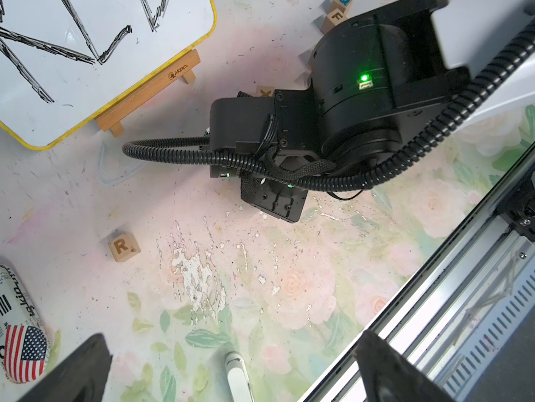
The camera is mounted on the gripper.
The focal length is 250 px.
Considering only the image's vertical axis, the way the American flag lies from the small light-wood cube @ (123, 246) is down.
Horizontal move in the image needed to bring the small light-wood cube @ (123, 246) to the American flag: left.
